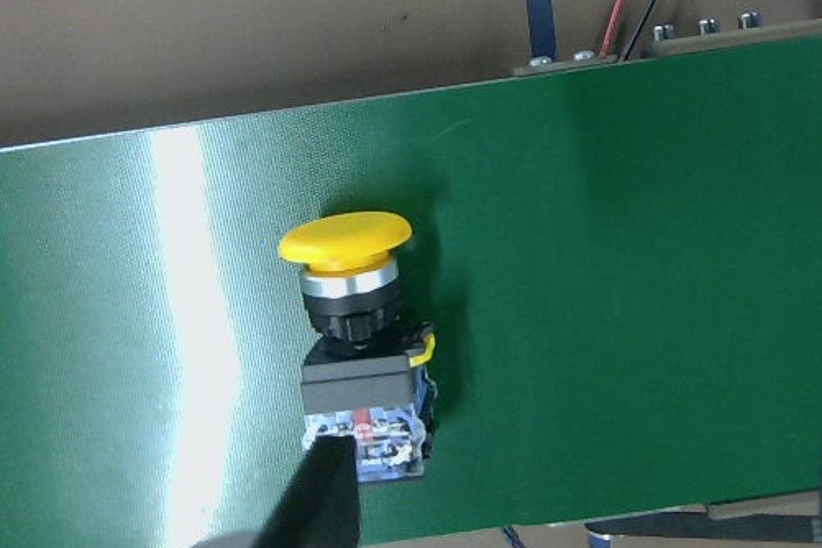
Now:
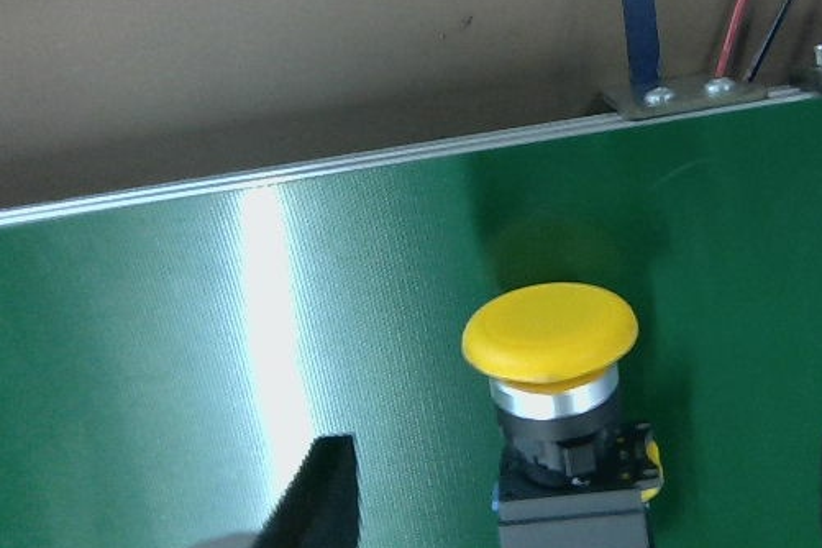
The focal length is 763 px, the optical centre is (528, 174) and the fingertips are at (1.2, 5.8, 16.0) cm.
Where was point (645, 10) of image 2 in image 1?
[545, 12]
